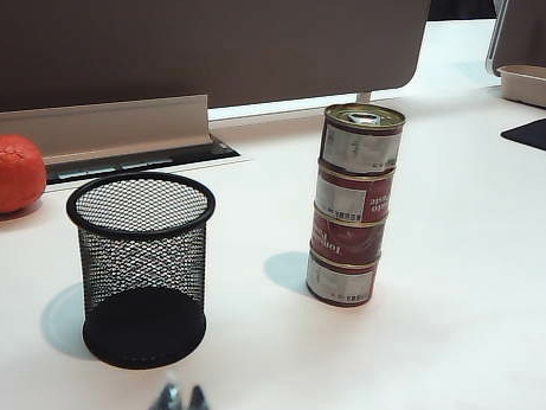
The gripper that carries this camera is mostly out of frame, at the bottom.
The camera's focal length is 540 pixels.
(1) What direction, left or right, puts the gripper in line with the orange ball located at 2,166?
Solution: left
(2) What is the remaining forward travel for the fingers to reach the orange ball located at 2,166 (mm)? Digits only.
Solution: 362
